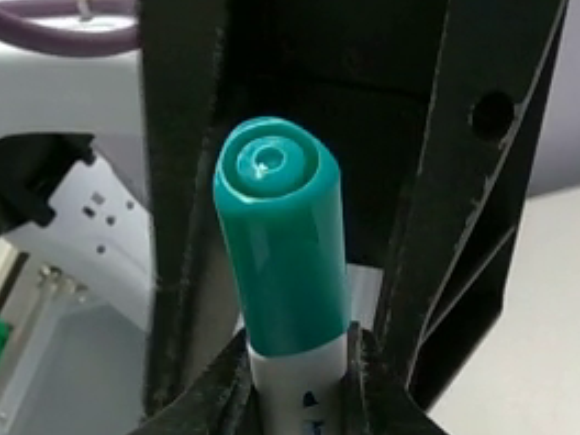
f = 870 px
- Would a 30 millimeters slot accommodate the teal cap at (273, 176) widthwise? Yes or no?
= yes
